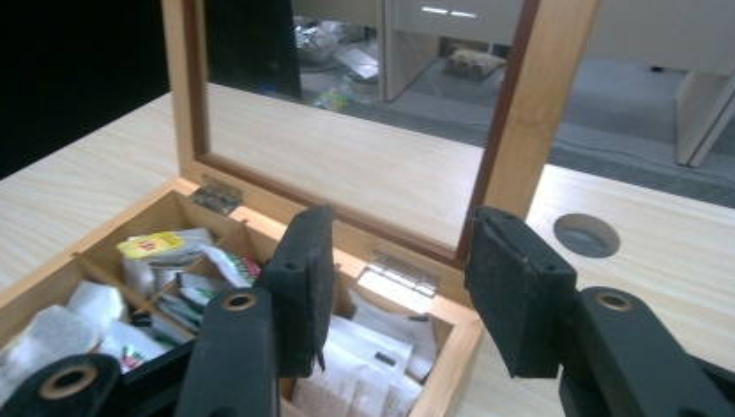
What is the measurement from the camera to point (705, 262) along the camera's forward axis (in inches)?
11.23

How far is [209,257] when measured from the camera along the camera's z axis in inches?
8.04

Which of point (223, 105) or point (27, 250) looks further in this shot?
point (27, 250)

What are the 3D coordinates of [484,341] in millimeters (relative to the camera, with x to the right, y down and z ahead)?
(76, 86, 247)

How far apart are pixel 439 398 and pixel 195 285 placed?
0.445ft

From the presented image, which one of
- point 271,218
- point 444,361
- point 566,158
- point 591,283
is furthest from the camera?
point 566,158

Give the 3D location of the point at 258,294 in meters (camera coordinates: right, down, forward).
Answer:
(-0.020, 0.016, 0.071)

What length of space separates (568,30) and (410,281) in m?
0.126

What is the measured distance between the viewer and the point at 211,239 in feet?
0.836

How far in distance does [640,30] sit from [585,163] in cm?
45.0

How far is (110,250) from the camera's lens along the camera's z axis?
23.4 centimetres

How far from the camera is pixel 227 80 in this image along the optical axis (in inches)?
9.37

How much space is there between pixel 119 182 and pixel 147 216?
7.16 inches

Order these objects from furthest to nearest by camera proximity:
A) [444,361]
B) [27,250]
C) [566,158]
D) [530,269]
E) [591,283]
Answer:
[566,158] → [27,250] → [591,283] → [444,361] → [530,269]

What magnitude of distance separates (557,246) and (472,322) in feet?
0.536

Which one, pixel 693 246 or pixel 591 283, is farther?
pixel 693 246

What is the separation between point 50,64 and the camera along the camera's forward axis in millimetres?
639

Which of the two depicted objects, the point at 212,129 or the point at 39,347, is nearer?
the point at 39,347

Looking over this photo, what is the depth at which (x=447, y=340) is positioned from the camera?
17.1 centimetres

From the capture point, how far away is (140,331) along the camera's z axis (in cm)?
17.7

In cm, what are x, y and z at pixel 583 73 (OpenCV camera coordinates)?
(108.1, -67.5, 190.9)

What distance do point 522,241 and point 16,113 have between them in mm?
808

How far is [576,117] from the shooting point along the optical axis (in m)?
1.614
